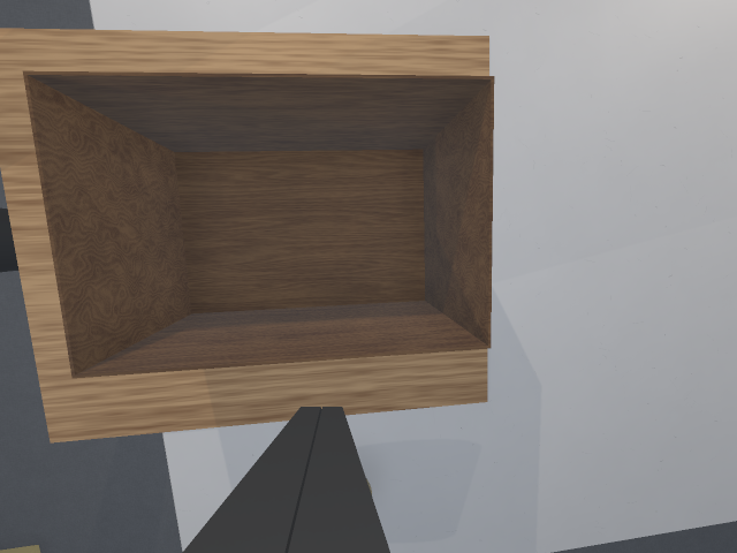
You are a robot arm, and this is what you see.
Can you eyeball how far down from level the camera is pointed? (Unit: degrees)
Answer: 81
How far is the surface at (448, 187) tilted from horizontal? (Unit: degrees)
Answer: 90
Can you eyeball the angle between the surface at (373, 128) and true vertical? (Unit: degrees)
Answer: 0
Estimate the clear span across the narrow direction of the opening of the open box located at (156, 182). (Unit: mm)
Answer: 161
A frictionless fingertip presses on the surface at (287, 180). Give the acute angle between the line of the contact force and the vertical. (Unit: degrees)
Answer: 0
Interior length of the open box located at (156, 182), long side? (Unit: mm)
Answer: 247
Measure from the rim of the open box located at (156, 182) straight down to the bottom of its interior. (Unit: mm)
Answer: 149
